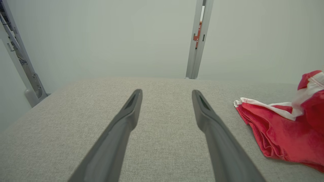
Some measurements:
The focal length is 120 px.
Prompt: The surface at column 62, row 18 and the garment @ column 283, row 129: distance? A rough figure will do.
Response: 37 inches.

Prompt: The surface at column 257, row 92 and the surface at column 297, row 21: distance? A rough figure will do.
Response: 25 inches.

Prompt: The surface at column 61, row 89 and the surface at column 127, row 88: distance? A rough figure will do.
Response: 9 inches.

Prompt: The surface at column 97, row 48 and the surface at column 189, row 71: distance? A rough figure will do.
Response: 22 inches.

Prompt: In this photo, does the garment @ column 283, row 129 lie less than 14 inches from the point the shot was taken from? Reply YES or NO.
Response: YES.

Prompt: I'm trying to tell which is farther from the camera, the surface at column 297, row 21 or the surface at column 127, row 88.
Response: The surface at column 297, row 21.

